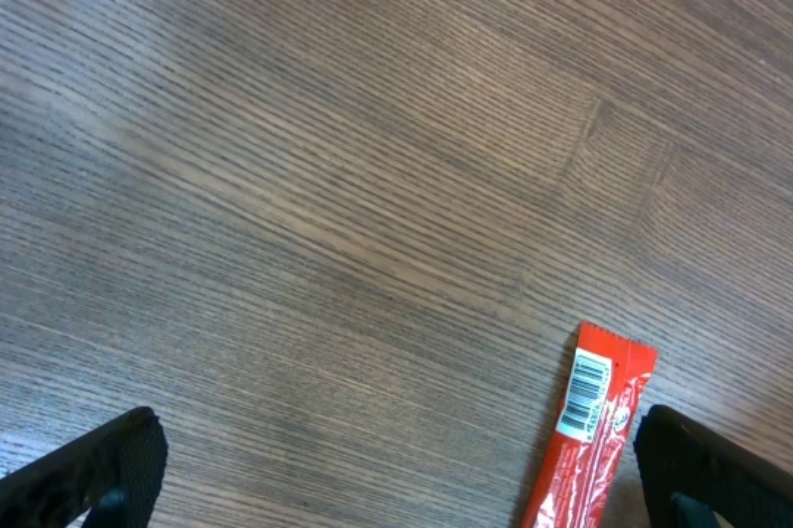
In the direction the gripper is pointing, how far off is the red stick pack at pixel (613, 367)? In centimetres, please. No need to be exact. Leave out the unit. 8
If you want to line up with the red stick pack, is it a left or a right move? right
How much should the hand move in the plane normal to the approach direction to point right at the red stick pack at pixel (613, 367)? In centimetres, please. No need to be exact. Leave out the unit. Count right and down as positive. (8, 4)
